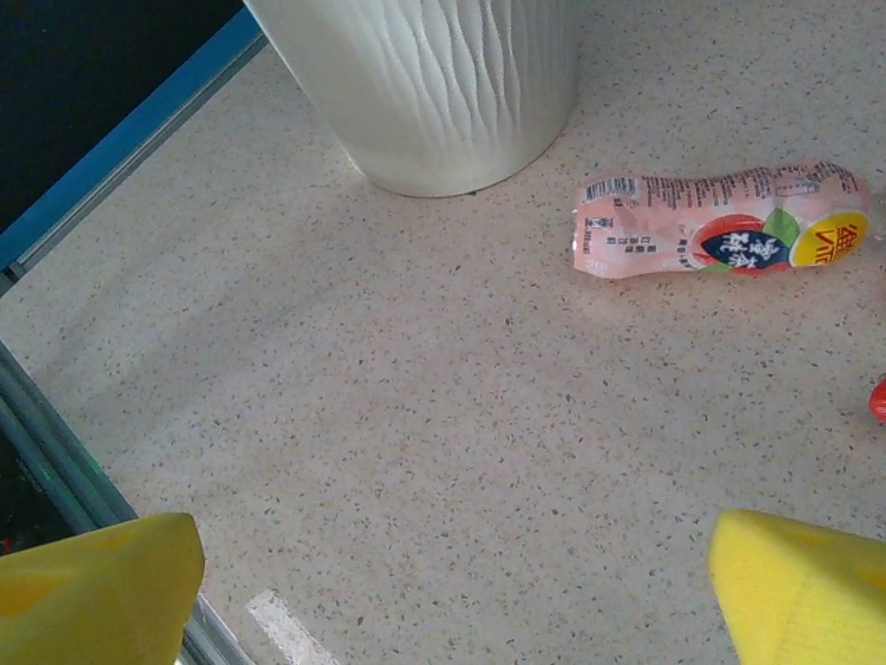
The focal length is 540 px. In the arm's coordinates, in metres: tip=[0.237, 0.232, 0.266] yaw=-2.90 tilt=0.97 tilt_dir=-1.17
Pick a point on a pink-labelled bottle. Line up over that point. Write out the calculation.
Pink-labelled bottle: at (720, 240)
Going straight down, the gripper lands at: (550, 599)
Error right in the picture ≈ 0.125 m
Error up in the picture ≈ 0.196 m
Picture right, in the arm's axes = (cos(yaw), sin(yaw)) = (cos(-2.90), sin(-2.90)) = (-0.971, -0.239)
Picture up, in the arm's axes = (-sin(yaw), cos(yaw)) = (0.239, -0.971)
Move = error right × picture right + error up × picture up = 0.125 × (-0.971, -0.239) + 0.196 × (0.239, -0.971) = (-0.075, -0.220) m
New position = tip + move = (0.237, 0.232) + (-0.075, -0.220) = (0.162, 0.012) m
Length of the move = √((-0.075)² + (-0.220)²) = 0.232 m
Lined up to begin with (within 0.02 m)? 0.232 ≥ 0.02, so no
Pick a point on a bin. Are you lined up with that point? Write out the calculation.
Bin: at (429, 85)
Going straight down, the gripper lands at: (550, 599)
Error right in the picture ≈ -0.038 m
Error up in the picture ≈ 0.282 m
Picture right, in the arm's axes = (cos(yaw), sin(yaw)) = (cos(-2.90), sin(-2.90)) = (-0.971, -0.239)
Picture up, in the arm's axes = (-sin(yaw), cos(yaw)) = (0.239, -0.971)
Move = error right × picture right + error up × picture up = -0.038 × (-0.971, -0.239) + 0.282 × (0.239, -0.971) = (0.104, -0.265) m
New position = tip + move = (0.237, 0.232) + (0.104, -0.265) = (0.341, -0.033) m
Length of the move = √(0.104² + (-0.265)²) = 0.285 m
Lined up (within 0.02 m)? 0.285 ≥ 0.02, so no
